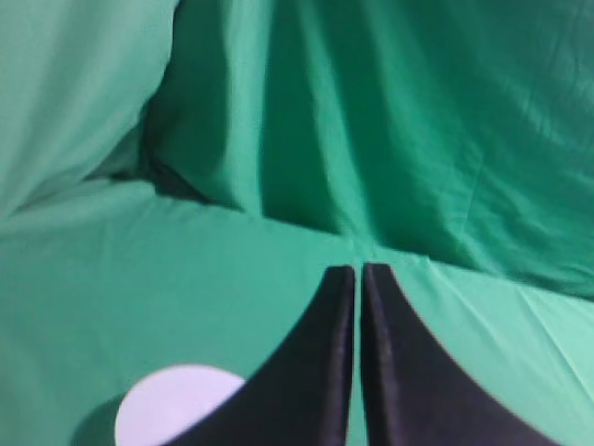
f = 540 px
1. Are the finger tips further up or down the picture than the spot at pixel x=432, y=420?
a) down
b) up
b
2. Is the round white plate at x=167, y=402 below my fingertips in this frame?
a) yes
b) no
a
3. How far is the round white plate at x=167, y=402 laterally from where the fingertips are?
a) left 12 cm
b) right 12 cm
a
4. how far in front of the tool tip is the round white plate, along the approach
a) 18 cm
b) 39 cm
a
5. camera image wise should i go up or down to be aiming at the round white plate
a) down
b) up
a
